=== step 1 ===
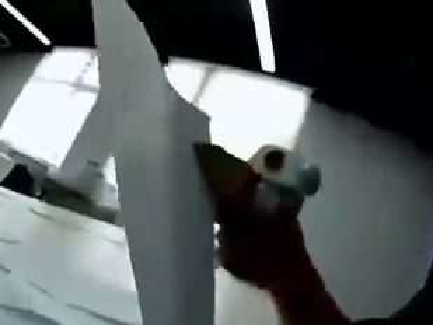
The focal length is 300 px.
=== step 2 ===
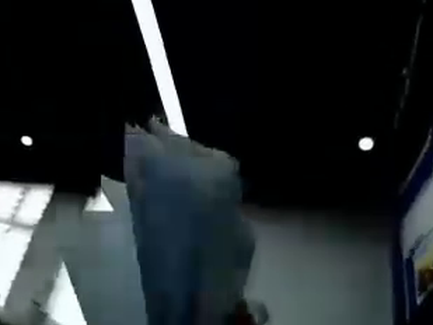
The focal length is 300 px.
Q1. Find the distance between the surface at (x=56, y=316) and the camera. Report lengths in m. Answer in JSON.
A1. {"result_m": 2.33}

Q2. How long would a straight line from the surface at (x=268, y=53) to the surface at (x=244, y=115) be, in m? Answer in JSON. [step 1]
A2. {"result_m": 0.74}

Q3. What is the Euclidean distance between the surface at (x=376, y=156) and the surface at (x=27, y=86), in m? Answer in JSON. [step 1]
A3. {"result_m": 4.90}

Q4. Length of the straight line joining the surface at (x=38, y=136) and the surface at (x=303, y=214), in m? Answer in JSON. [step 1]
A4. {"result_m": 3.40}

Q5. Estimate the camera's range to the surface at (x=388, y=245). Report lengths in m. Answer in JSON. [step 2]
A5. {"result_m": 2.64}

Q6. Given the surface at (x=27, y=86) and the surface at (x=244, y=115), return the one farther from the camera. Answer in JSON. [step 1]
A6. {"result": "surface at (x=27, y=86)"}

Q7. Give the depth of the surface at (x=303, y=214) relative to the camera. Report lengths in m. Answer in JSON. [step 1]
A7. {"result_m": 2.51}

